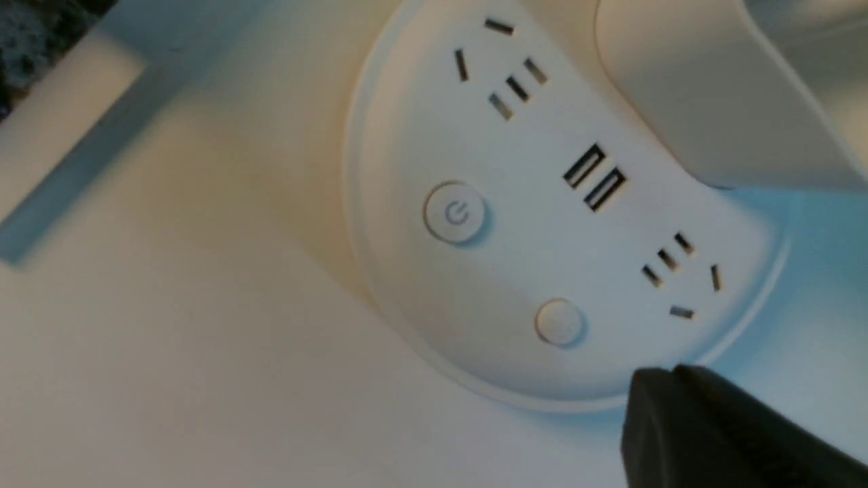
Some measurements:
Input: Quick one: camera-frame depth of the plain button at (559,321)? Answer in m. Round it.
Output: ~0.16 m
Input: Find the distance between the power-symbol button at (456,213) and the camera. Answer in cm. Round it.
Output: ~15 cm
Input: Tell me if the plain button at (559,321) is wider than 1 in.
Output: no
